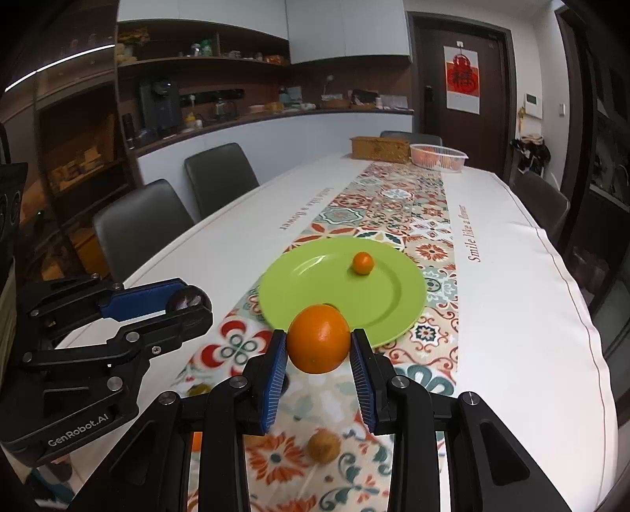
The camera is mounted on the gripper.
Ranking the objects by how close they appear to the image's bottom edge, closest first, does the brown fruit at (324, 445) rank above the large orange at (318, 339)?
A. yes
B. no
A
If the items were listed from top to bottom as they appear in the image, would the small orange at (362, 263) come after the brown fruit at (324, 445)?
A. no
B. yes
A
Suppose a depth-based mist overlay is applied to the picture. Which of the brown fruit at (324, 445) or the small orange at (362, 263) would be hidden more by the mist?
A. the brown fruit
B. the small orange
B
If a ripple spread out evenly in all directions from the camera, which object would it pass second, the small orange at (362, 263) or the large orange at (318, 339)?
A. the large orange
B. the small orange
B
